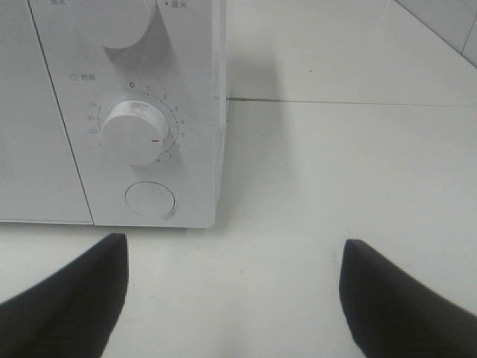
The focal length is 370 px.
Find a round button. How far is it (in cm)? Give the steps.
Position in the image: (150, 199)
Opposite edges: (126, 199), (174, 199)
Apparent size = 174 - 126 = 48 px
Physical size ≈ 3.5 cm
Depth = focal length · physical size / apparent size = 370 · 3.5 / 48 = 27.0 cm
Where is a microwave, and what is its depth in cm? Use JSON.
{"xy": [113, 86], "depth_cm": 21.8}
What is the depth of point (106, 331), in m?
0.10
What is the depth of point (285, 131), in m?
0.45
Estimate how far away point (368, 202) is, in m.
0.35
